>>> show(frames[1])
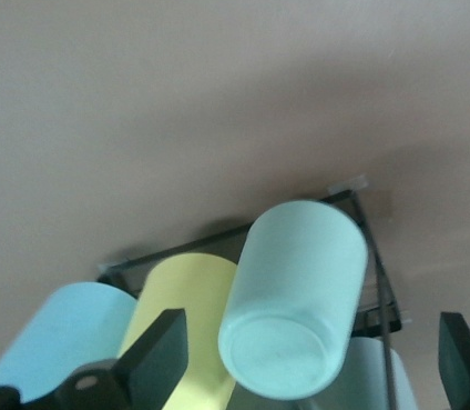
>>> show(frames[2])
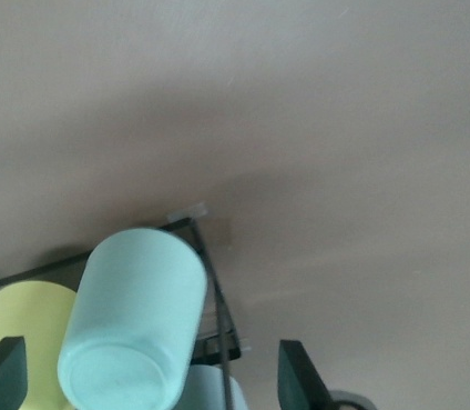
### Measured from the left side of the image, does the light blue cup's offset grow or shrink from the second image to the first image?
Grow

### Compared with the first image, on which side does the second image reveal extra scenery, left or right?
Right

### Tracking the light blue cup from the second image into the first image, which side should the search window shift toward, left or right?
Right

